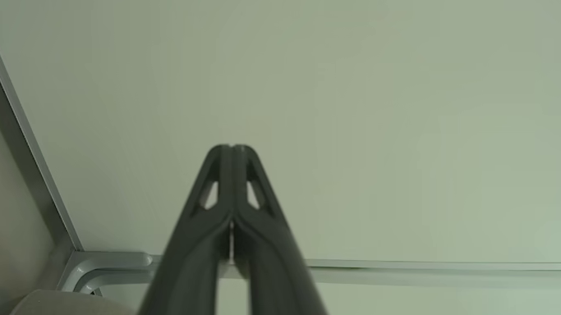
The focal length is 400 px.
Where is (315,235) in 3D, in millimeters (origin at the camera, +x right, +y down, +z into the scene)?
(69, 155, 832)

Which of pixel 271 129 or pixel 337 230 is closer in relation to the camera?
pixel 271 129

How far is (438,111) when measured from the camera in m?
0.648

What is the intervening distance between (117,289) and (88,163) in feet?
1.211

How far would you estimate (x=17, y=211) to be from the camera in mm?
726

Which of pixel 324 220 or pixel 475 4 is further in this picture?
pixel 324 220

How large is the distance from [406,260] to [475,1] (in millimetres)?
535

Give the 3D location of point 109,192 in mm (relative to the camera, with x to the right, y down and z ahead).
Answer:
(-333, 69, 747)

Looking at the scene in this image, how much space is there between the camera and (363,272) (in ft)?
2.928

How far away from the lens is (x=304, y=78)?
2.012 ft

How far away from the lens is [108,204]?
30.16 inches

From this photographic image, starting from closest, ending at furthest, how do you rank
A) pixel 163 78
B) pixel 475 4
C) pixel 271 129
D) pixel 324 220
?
1. pixel 475 4
2. pixel 163 78
3. pixel 271 129
4. pixel 324 220

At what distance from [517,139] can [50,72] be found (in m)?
0.749

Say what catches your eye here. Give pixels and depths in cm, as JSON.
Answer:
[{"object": "pale wall panel", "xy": [351, 59], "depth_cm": 59.5}]

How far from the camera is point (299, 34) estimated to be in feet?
1.868

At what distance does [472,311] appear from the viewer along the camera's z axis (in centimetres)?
95.5

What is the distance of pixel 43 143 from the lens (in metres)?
0.670

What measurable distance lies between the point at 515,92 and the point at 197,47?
46.9 cm
